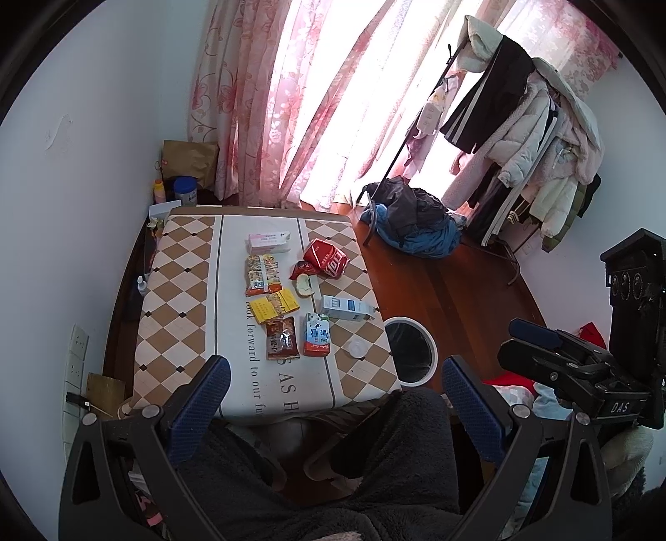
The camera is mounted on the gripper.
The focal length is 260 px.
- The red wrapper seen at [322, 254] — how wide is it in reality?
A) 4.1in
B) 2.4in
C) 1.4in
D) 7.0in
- A
